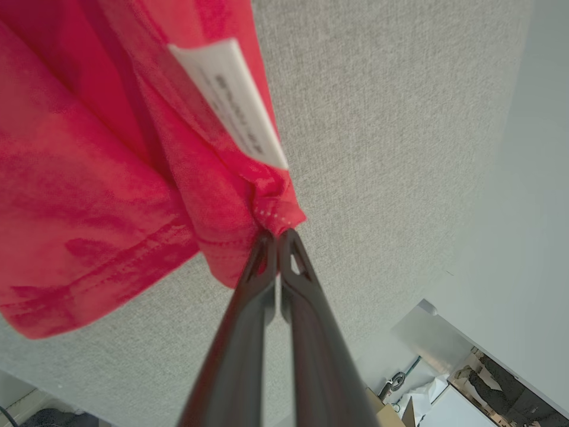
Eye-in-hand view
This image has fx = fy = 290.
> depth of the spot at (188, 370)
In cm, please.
Around 21 centimetres.
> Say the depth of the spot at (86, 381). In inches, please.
Around 7 inches.
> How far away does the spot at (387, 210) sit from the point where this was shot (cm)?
Around 24 centimetres.
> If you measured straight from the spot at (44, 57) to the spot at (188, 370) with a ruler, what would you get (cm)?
Around 21 centimetres.
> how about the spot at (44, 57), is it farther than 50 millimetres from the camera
Yes.
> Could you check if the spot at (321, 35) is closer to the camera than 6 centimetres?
No.
